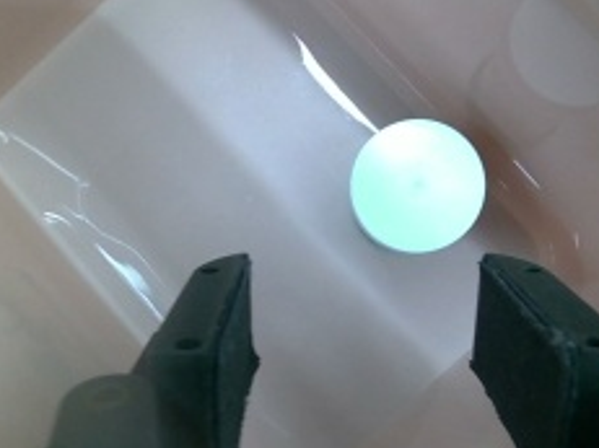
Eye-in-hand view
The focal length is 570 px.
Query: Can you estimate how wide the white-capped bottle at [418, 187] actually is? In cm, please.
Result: about 4.0 centimetres
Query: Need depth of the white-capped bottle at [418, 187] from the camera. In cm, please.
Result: about 16.7 centimetres
